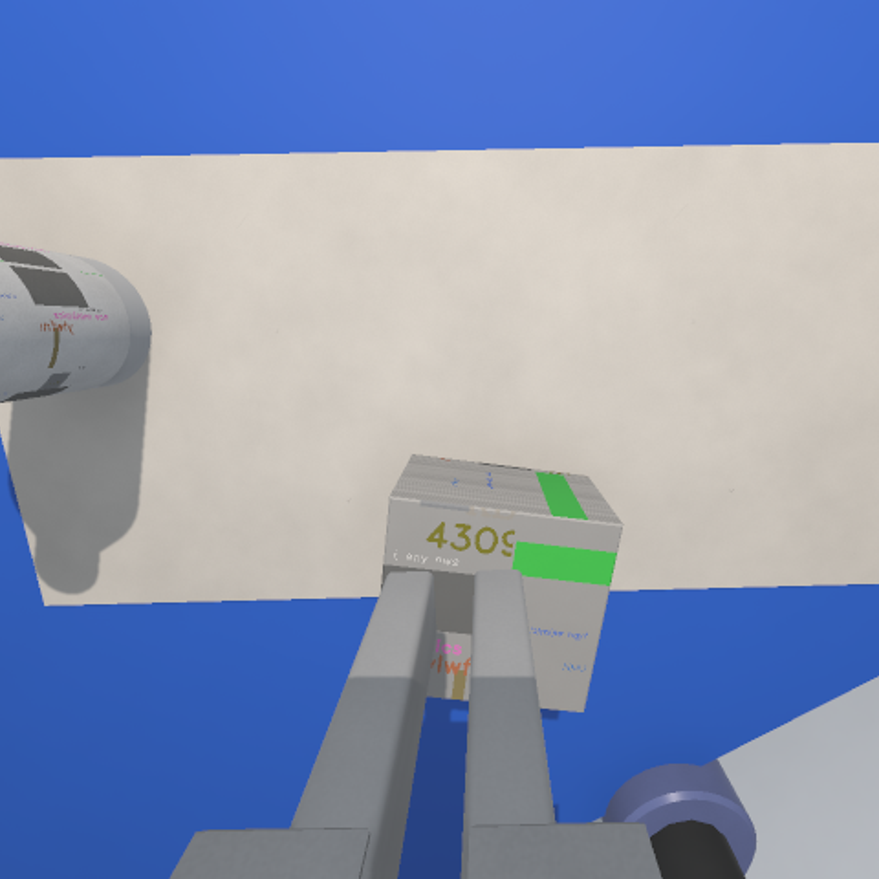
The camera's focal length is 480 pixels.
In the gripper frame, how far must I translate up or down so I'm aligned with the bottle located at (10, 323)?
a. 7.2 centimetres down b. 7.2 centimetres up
b.

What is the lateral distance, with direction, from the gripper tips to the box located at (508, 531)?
1.7 centimetres to the right.

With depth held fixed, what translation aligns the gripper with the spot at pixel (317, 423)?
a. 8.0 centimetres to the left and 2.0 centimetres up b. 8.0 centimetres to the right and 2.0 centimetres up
a.

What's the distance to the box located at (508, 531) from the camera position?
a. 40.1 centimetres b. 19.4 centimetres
b.

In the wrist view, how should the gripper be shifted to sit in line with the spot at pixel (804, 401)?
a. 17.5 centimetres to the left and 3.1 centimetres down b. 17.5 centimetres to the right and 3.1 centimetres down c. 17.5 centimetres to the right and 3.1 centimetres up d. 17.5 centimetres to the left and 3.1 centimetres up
c.

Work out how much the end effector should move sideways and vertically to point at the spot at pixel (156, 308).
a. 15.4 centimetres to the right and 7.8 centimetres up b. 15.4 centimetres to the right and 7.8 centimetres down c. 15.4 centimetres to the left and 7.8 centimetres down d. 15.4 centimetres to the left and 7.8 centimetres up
d.

